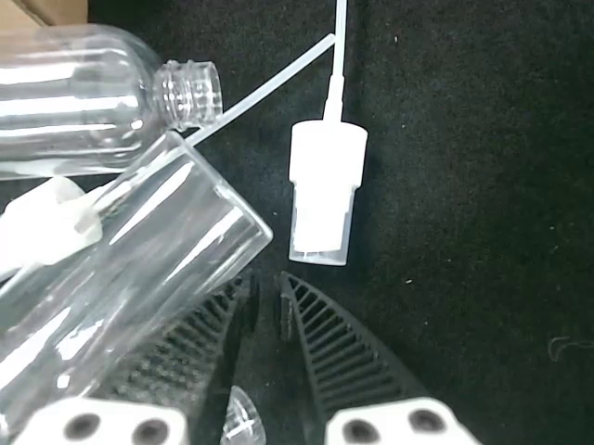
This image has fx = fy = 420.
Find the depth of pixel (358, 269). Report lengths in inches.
5.9in

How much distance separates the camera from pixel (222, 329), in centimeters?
10.6cm

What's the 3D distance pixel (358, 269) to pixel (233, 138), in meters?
0.066m

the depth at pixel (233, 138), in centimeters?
15.5cm

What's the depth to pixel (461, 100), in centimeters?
15.0cm

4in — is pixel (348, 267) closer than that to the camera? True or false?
False

